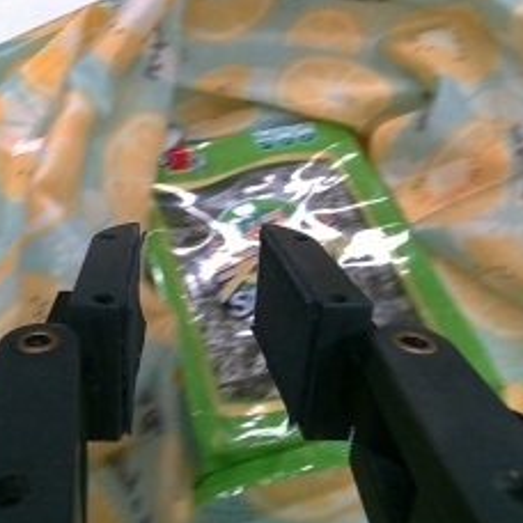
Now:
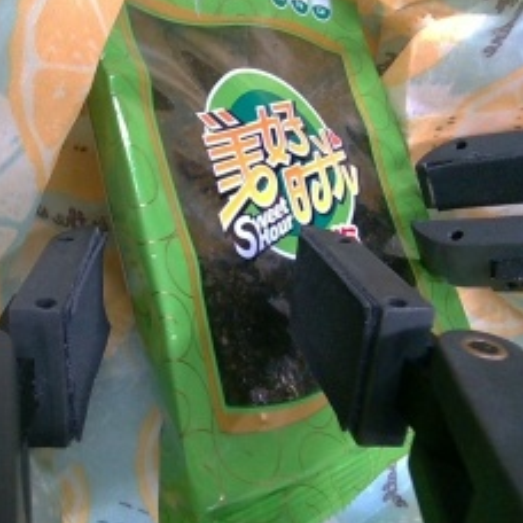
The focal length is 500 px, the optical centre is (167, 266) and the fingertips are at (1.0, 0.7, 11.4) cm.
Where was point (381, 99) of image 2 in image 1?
[373, 178]
